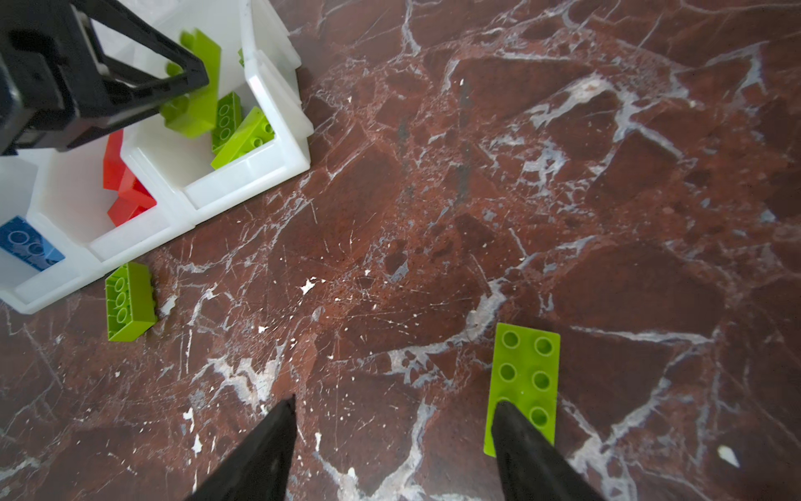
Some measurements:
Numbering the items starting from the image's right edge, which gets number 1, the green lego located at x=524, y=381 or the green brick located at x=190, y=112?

the green lego

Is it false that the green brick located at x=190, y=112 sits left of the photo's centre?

no

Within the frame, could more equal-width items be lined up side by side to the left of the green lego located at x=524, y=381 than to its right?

yes

